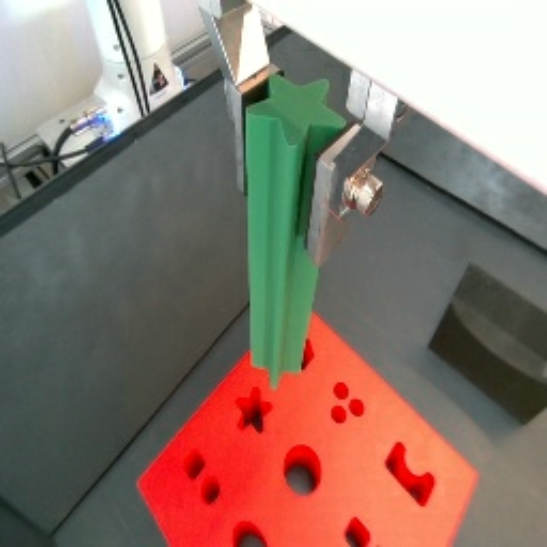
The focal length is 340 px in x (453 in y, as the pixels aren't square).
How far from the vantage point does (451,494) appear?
0.31 meters

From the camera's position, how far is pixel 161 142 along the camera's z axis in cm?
40.5

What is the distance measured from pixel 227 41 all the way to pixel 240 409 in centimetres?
30.1

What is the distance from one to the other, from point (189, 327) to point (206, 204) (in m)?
0.12

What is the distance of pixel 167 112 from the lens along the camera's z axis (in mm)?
417

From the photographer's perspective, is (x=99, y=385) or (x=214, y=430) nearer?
(x=214, y=430)

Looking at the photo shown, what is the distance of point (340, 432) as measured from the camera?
1.102 feet

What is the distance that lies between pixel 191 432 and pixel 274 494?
0.10 m

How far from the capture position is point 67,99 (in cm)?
80.1

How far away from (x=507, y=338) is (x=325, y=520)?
1.009 feet

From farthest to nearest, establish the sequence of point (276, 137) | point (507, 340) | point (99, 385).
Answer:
1. point (507, 340)
2. point (99, 385)
3. point (276, 137)

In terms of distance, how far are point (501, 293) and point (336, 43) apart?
45.7cm

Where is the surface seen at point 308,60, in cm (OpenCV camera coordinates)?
(6.6, -25.6, 52.7)

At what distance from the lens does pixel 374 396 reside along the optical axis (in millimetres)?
353

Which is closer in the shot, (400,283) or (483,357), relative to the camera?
(483,357)

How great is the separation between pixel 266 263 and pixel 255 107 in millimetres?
57

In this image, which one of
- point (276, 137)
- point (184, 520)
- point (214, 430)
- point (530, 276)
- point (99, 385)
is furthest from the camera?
point (530, 276)

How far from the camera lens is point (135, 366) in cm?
38.6

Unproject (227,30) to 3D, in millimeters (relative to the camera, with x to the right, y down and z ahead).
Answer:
(-14, -63, 114)

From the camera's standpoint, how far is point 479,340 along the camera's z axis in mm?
371

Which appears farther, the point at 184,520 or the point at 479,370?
the point at 479,370

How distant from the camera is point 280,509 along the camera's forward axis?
0.30 meters

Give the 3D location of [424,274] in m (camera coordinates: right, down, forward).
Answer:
(0.232, -0.001, 0.491)
